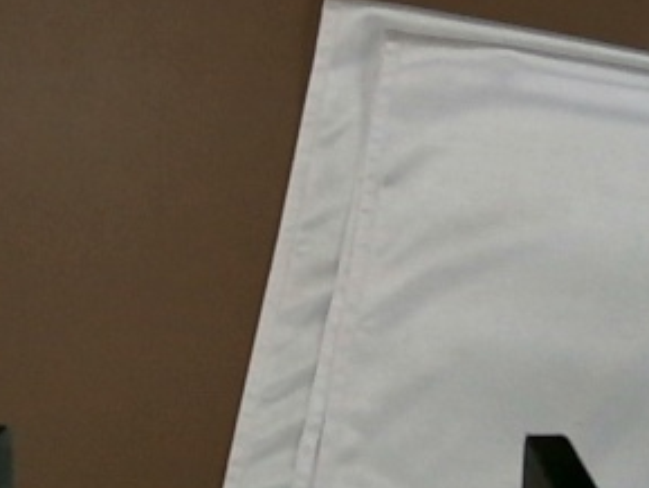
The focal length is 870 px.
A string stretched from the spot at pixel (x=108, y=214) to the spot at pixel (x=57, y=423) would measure 136mm.
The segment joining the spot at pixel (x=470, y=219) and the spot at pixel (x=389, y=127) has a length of 79mm.
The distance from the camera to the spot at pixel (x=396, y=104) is 553mm.
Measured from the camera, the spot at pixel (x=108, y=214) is 559mm away.
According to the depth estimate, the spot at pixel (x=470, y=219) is 563mm from the camera.
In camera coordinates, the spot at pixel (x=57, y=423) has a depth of 567mm.
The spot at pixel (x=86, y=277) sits 561mm from the camera.
